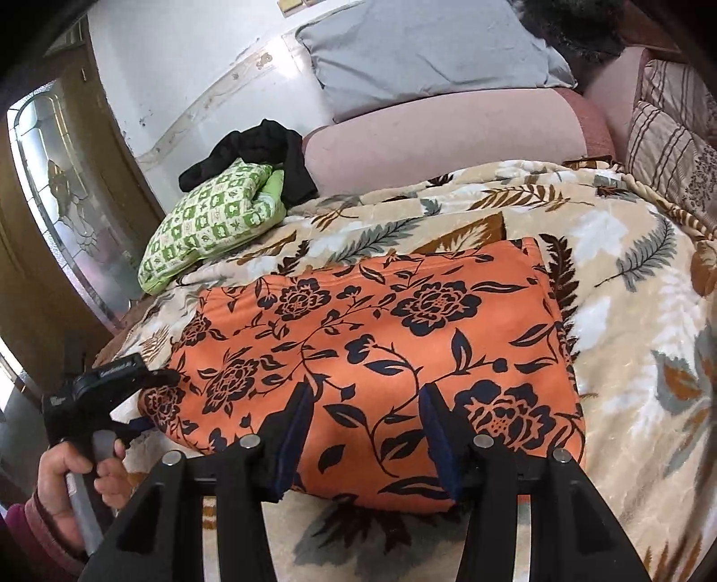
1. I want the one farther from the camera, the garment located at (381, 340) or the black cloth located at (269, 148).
the black cloth
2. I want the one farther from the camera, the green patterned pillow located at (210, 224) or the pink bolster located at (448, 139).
the green patterned pillow
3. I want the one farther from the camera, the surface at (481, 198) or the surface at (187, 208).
the surface at (187, 208)
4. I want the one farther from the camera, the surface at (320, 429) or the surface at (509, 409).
the surface at (320, 429)
